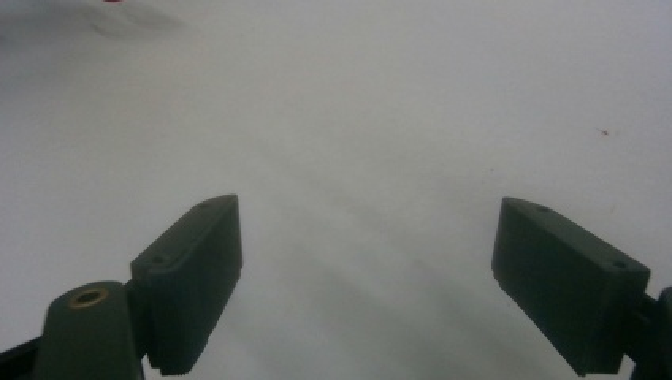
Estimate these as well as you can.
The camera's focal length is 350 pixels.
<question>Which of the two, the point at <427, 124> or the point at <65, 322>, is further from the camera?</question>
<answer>The point at <427, 124></answer>
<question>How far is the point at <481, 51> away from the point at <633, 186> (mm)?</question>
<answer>103 mm</answer>
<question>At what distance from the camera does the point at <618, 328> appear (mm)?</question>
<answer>65 mm</answer>
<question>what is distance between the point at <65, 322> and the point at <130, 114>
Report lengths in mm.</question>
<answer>159 mm</answer>
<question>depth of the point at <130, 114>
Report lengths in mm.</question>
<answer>184 mm</answer>
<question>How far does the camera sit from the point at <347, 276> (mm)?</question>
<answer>132 mm</answer>
